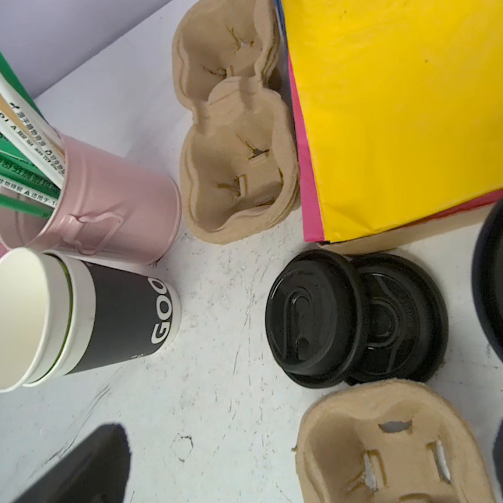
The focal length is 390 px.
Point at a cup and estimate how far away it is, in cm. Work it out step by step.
Pixel: (68, 314)
Opposite edges: (62, 255), (84, 370)
Size in pixels = sqrt((84 - 62)^2 + (370 - 255)^2) = 117 px
Real size ≈ 7.8 cm
Distance = focal length * real size / size in pixels = 390 * 7.8 / 117 = 26.0 cm
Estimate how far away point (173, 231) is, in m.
0.377
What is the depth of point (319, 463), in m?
0.235
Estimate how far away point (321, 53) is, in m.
0.281
